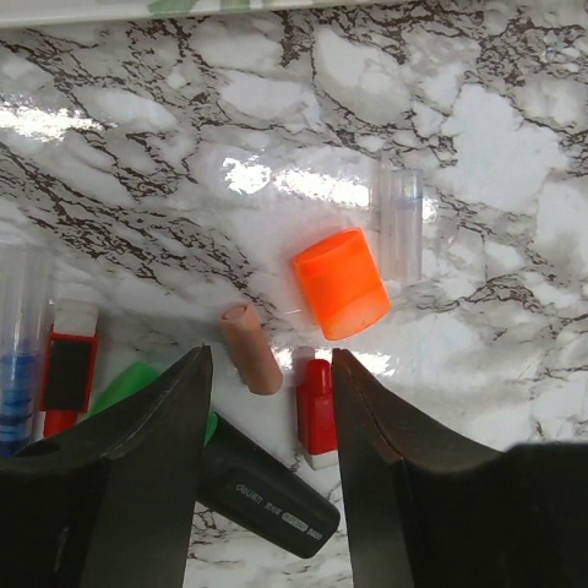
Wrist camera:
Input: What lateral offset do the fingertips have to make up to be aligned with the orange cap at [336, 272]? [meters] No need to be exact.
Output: About 0.02 m to the right.
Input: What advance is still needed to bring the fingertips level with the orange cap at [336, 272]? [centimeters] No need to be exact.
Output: Roughly 3 cm.
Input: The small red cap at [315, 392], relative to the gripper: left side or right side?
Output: Right, that's it.
